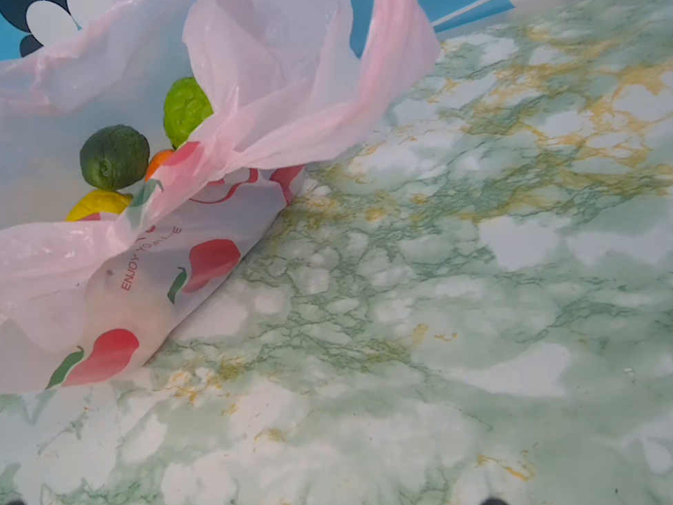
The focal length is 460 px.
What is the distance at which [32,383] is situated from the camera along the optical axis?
9.34 inches

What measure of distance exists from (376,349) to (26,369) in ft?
0.720

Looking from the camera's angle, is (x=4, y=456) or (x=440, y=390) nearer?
(x=440, y=390)

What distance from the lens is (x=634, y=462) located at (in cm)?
26.5

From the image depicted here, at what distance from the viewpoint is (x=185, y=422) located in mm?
318

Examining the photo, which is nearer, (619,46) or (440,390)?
(440,390)

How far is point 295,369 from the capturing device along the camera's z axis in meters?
0.324

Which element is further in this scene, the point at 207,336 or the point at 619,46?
the point at 619,46

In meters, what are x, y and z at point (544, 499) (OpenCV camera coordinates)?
(0.103, 0.119, 0.262)

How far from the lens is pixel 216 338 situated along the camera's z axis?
350 millimetres

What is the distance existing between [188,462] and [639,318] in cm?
28.7

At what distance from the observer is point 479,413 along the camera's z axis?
0.290m

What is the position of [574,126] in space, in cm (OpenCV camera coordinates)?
(16.7, -8.5, 38.7)

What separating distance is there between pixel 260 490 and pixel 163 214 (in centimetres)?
17.8

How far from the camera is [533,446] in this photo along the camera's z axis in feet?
0.907

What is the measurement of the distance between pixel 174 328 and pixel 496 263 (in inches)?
9.54

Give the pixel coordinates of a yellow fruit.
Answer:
[99, 206]

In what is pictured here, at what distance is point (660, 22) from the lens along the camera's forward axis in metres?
0.424

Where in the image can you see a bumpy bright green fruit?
(185,110)
